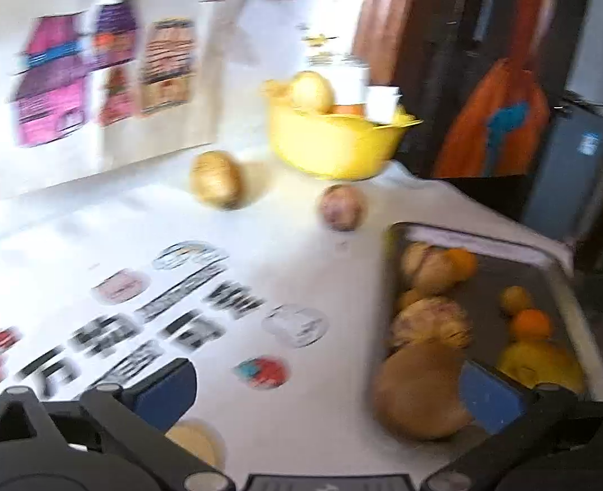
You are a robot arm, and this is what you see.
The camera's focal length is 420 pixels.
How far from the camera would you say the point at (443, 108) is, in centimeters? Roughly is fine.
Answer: about 83 centimeters
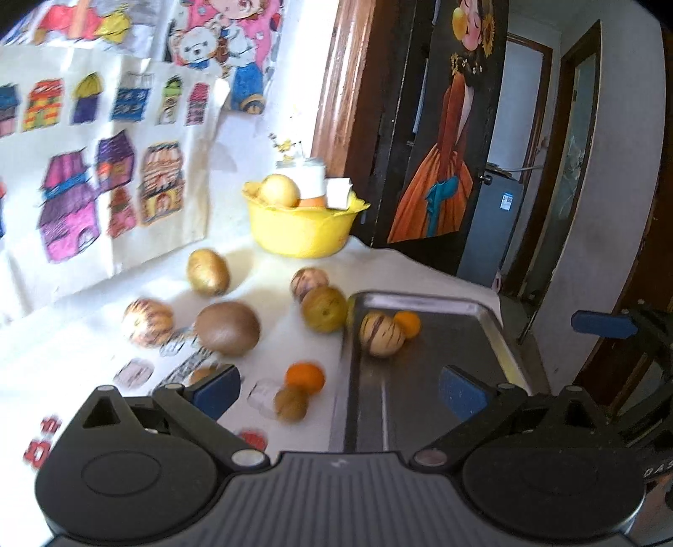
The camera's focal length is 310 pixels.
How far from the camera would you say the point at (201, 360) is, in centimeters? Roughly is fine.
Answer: about 27 centimeters
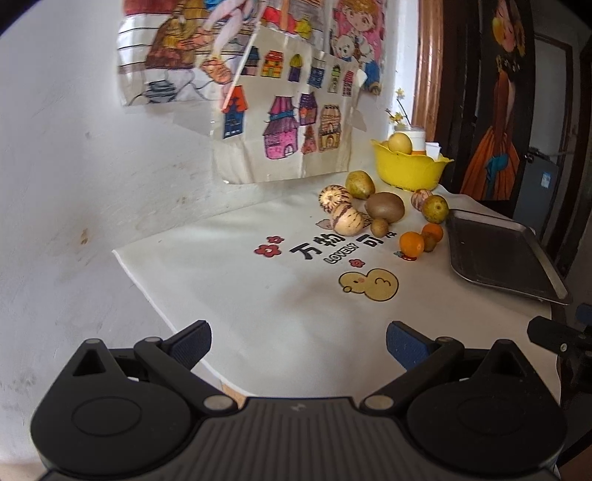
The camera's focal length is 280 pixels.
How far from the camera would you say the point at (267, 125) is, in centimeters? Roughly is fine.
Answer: about 40 centimeters
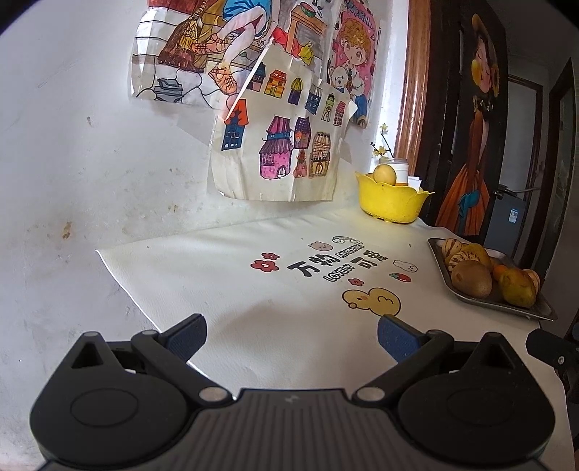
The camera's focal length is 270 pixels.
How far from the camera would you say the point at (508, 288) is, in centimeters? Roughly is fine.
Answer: about 27 centimeters
